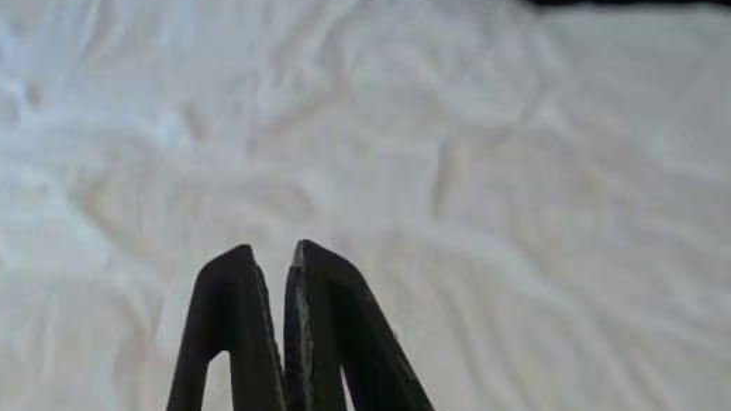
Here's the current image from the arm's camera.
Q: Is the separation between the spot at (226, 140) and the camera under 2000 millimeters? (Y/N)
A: Y.
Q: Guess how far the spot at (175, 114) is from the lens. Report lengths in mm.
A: 988 millimeters.
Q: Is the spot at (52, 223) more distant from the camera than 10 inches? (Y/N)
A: Y.
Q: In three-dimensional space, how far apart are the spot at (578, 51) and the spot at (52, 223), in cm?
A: 59.2 centimeters.
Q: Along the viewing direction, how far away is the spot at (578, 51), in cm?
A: 105.4 centimeters.
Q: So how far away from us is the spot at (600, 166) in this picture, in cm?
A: 87.6 centimeters.
